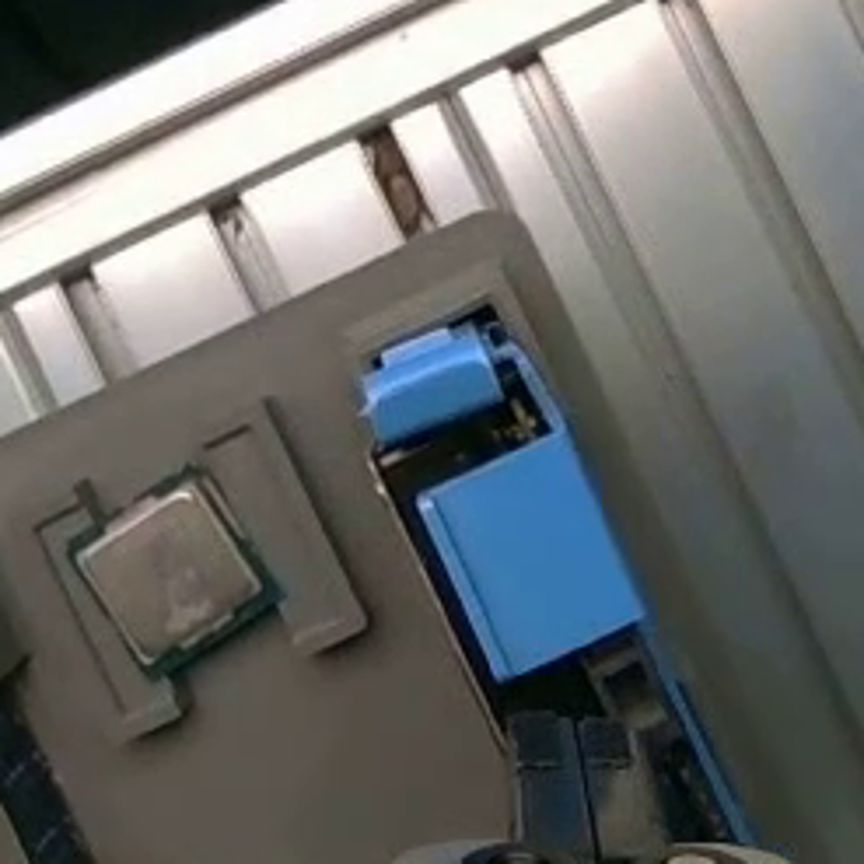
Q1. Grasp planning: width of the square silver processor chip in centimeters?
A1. 3 cm.

